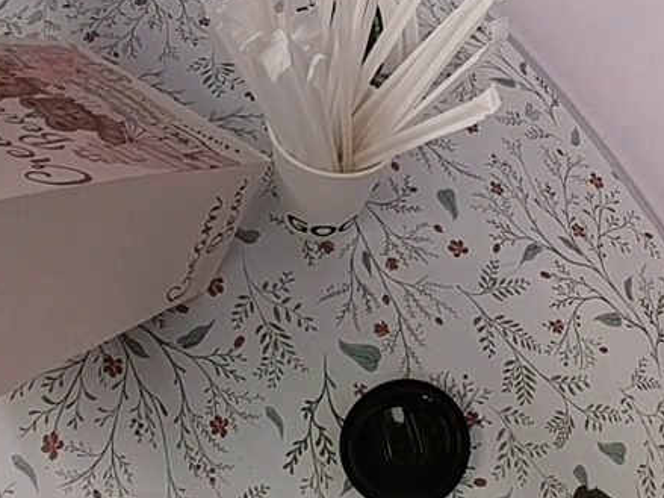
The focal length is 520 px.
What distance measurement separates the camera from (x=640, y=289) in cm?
43.1

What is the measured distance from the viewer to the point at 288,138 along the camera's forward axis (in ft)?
0.955

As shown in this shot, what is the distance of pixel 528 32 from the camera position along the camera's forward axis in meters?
0.573

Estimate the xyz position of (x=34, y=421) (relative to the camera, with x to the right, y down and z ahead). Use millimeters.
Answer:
(-213, 121, 311)

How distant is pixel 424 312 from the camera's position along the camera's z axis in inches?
15.41

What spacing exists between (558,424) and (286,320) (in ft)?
0.747

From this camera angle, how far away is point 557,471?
343mm

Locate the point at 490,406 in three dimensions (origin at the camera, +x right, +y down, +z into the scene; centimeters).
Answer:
(11.9, 11.8, 36.2)

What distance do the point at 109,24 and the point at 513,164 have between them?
0.455 metres

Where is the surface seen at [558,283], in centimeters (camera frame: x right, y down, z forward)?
(19.8, 2.9, 42.1)

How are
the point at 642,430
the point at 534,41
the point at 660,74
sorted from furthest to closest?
the point at 534,41 > the point at 660,74 > the point at 642,430

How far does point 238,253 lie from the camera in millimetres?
394

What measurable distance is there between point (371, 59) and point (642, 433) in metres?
0.369

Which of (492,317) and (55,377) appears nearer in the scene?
(55,377)

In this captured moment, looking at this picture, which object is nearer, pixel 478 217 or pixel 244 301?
pixel 244 301

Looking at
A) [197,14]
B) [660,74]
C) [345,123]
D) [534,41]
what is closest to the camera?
[345,123]

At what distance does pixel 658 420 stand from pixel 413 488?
23.9 cm

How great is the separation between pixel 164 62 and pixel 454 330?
375 mm

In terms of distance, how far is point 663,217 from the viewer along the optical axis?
19.08 inches

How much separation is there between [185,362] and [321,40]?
23.6 centimetres

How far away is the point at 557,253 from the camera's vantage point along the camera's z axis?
43.5cm

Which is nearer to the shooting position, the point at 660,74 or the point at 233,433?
the point at 233,433

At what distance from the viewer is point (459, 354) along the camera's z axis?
0.379 metres
